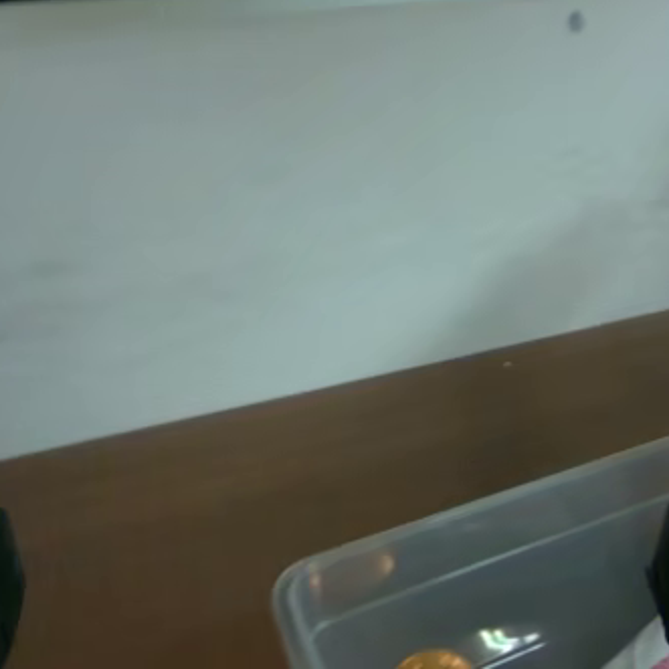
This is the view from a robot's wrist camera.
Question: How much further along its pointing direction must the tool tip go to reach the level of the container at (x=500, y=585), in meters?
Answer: 0.159 m.

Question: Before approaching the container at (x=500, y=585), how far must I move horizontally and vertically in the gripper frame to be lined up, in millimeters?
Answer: Right 78 mm and down 193 mm.

